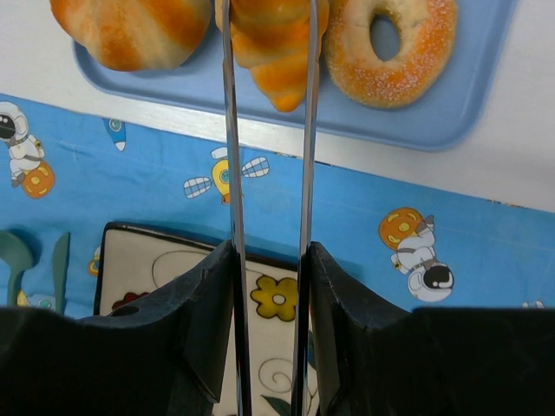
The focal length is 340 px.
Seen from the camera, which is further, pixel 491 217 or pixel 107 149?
pixel 107 149

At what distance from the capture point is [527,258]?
0.263 meters

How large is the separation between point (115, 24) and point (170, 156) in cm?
9.9

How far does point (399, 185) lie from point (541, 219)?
110 millimetres

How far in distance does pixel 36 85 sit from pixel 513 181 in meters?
0.386

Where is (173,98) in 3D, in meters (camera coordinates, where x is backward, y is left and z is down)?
(-0.266, 0.087, -0.085)

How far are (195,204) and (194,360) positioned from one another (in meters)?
0.210

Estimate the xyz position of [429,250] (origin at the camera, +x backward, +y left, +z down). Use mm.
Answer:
(-270, -116, 35)

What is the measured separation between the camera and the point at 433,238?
0.268 metres

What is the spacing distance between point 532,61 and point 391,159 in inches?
4.50

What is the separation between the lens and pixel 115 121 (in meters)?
0.276

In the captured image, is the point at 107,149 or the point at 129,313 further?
the point at 107,149

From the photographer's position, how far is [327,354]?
0.262 ft

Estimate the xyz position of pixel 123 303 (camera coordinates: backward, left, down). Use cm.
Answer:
(-29.7, 14.1, 8.6)

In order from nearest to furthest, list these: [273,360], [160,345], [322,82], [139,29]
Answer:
[160,345] → [139,29] → [322,82] → [273,360]

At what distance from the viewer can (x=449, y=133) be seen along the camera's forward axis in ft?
0.815

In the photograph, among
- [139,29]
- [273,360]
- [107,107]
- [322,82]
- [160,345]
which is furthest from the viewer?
[273,360]

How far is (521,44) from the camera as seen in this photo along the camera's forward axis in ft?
0.765

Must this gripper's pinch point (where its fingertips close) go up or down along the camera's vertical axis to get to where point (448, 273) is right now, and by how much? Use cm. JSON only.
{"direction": "down", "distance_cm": 3.6}

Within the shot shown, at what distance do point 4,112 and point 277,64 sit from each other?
0.250 m

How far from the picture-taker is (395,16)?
0.211 meters

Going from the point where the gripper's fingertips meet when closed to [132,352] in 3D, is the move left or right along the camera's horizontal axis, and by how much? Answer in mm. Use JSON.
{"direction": "left", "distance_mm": 18}

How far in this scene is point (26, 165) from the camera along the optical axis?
0.294 meters

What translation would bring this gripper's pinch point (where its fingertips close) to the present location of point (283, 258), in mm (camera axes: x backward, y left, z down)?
(-134, -4, 25)

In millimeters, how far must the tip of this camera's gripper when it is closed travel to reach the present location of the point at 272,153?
133

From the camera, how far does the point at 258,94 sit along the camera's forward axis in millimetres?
257

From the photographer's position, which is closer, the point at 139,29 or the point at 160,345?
the point at 160,345
